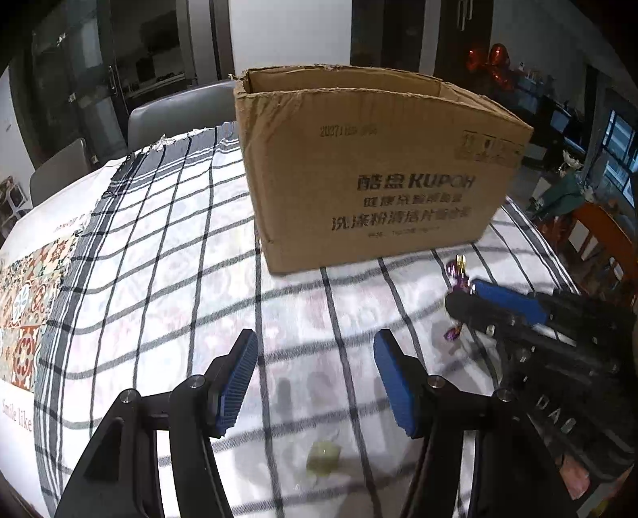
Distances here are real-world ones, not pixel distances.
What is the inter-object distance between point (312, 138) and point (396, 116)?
0.164ft

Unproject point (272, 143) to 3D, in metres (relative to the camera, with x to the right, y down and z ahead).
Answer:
(-0.024, -0.062, 0.120)

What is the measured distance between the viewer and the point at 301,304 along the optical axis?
0.199 meters

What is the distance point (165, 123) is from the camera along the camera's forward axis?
48.5 cm

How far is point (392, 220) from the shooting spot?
0.615 feet

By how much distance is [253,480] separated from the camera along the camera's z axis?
109 millimetres

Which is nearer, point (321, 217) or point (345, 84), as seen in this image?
point (321, 217)

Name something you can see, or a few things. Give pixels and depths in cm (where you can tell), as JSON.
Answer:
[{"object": "pale green wrapped candy", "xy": [324, 457], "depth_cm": 12.2}, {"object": "patterned mat", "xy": [25, 287]}, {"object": "box", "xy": [371, 175], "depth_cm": 14.9}, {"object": "checked cloth", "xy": [158, 259], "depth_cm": 22.9}]

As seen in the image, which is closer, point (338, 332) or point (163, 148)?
point (338, 332)

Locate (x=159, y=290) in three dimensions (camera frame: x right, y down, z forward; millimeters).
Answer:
(-156, 29, 204)

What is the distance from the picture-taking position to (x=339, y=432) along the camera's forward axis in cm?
13.4

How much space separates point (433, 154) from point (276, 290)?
0.162 m

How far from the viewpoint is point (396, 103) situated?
0.112 meters

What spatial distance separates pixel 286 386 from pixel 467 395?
0.407 feet

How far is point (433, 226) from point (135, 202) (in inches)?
16.18

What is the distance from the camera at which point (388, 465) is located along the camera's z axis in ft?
0.379

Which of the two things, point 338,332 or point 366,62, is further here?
point 366,62

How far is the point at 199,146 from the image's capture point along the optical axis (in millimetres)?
422
